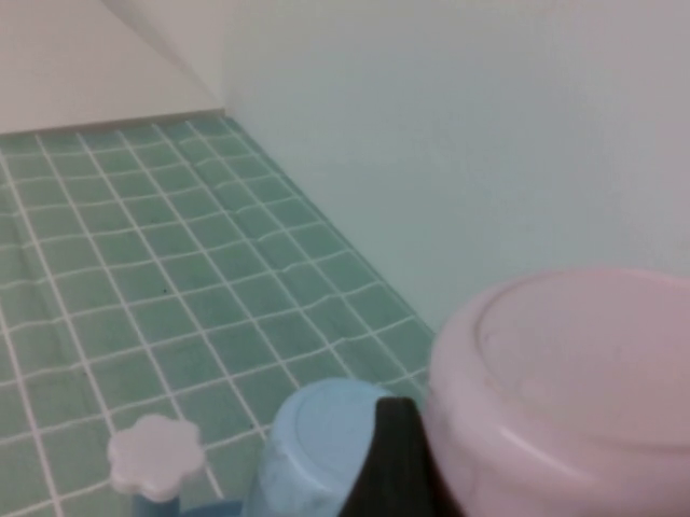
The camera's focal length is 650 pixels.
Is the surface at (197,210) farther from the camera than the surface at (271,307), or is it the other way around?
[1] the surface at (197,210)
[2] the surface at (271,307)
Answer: [1]
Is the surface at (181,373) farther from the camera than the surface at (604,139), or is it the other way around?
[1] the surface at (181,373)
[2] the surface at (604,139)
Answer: [1]
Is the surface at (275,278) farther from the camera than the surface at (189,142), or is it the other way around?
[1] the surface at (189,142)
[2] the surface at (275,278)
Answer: [1]
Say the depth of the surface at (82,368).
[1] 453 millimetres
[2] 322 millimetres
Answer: [1]
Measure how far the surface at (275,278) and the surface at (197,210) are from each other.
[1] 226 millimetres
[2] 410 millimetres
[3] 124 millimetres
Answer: [3]
